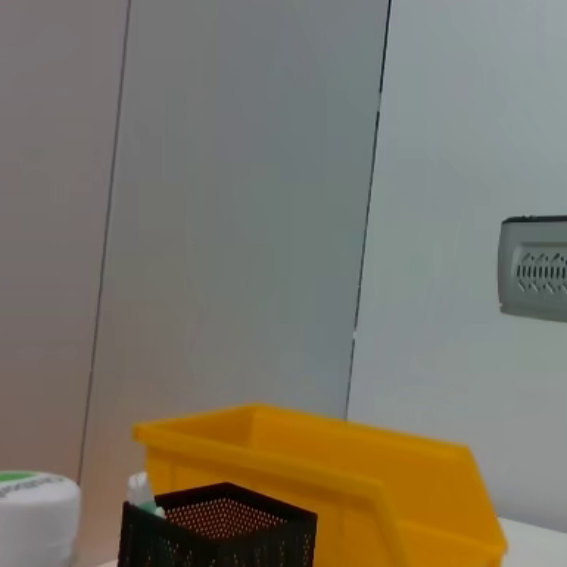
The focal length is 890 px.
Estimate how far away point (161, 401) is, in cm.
70.3
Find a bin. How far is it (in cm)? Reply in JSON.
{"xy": [346, 491], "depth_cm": 51.2}
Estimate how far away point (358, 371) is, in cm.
98.7
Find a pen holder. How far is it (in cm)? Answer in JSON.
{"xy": [215, 548], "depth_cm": 41.3}
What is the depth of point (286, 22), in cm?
81.6
